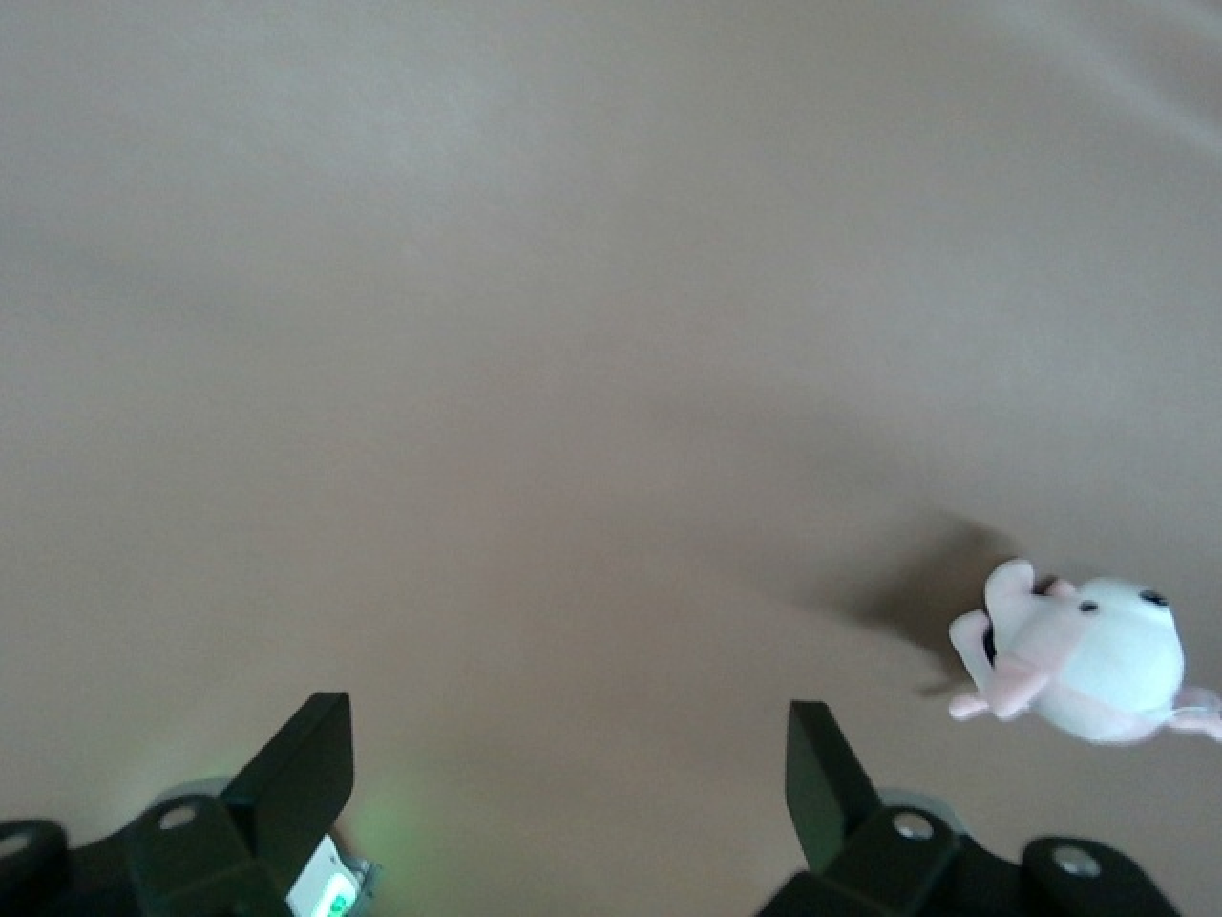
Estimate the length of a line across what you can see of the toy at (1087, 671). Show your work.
Real size ~ 11.2 cm
Opposite edges: (1077, 735), (1103, 579)
Size in the image = sqrt((1103 - 1077)**2 + (735 - 579)**2) = 158 px
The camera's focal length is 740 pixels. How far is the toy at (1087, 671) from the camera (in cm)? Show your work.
Distance = focal length * real size / size in the image = 740 * 11.2 / 158 = 52.5 cm
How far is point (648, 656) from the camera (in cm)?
63.2
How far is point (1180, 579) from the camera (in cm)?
60.7
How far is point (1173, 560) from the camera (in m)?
0.603
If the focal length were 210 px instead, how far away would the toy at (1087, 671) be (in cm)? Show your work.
Distance = focal length * real size / size in the image = 210 * 11.2 / 158 = 14.9 cm
